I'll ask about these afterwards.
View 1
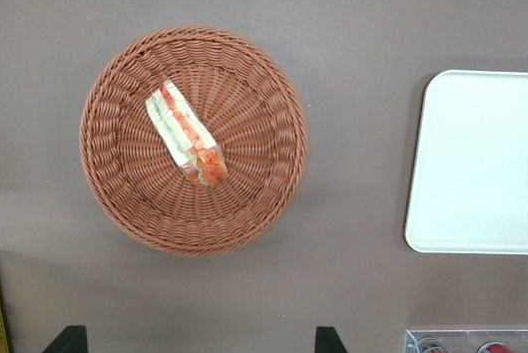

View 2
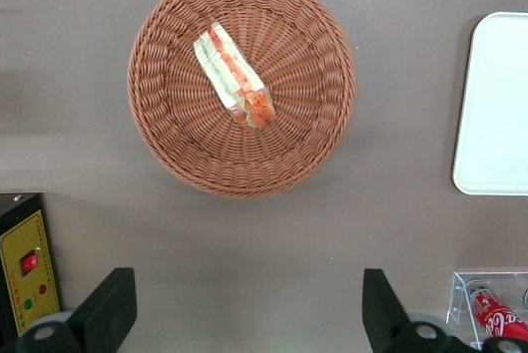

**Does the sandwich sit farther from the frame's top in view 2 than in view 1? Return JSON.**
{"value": "no"}

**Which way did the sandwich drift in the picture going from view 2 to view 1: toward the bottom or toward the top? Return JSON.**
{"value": "toward the bottom"}

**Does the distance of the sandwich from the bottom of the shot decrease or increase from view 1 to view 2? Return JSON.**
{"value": "increase"}

